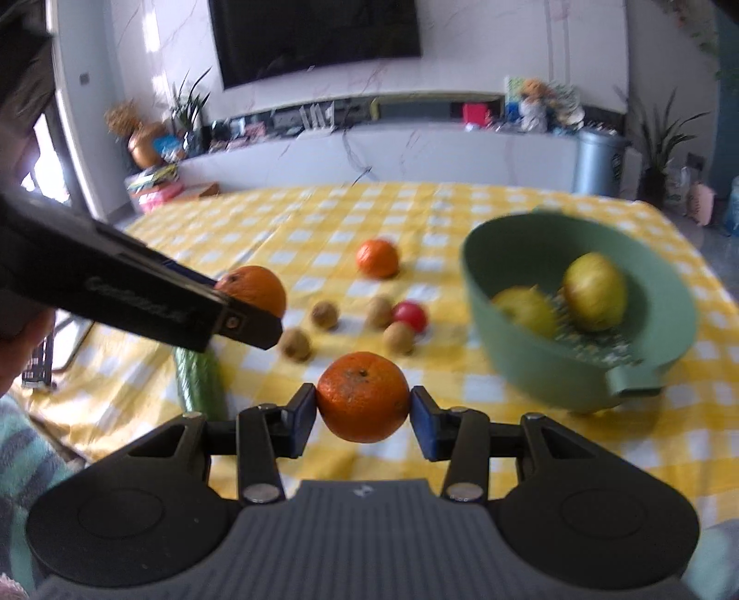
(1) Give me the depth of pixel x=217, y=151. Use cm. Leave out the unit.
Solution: 183.8
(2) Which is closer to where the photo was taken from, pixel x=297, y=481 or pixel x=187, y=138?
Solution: pixel x=297, y=481
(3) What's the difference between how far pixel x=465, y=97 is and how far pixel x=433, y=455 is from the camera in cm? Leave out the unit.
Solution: 145.5
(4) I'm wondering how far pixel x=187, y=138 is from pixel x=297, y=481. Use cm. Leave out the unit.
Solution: 242.0
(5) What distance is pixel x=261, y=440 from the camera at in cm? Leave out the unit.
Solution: 7.7
